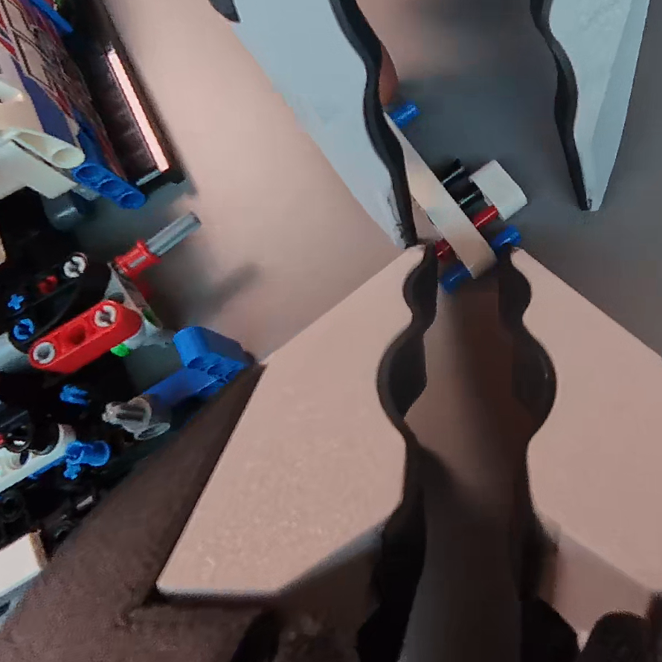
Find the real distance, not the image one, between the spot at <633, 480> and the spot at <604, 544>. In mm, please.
11 mm
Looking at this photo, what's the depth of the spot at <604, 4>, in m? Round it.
0.10 m
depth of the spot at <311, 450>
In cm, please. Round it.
8 cm
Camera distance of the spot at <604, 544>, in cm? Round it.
6 cm
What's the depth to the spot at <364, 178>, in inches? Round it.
5 in
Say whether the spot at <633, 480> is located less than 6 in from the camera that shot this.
yes
